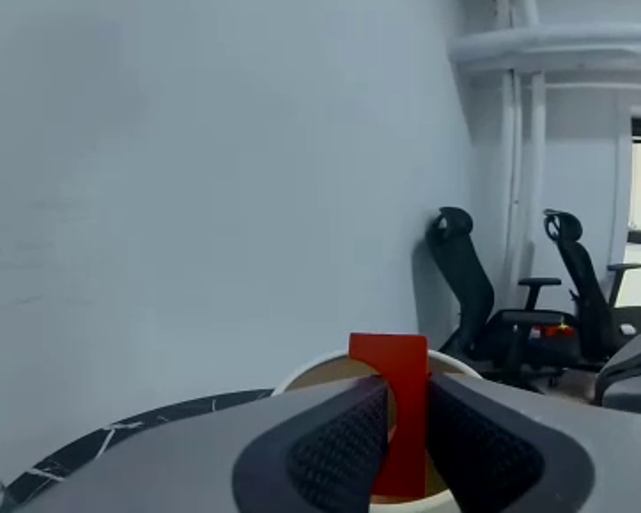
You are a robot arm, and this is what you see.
(1) Depth reading at the red block near x=393, y=375, in cm?
Solution: The distance between the lens and the red block near x=393, y=375 is 10.4 cm.
(2) how far point x=415, y=20 from the red block near x=393, y=375
Answer in cm.
Solution: The distance of point x=415, y=20 from the red block near x=393, y=375 is about 147.7 cm.
(3) What distance is point x=408, y=114 from the camera at, in cm?
Solution: The distance between the lens and point x=408, y=114 is 100.7 cm.
(4) If you measured from the camera, how much farther would point x=463, y=78 be than point x=356, y=191, in cm?
Solution: The depth of point x=463, y=78 exceeds that of point x=356, y=191 by 46.4 cm.
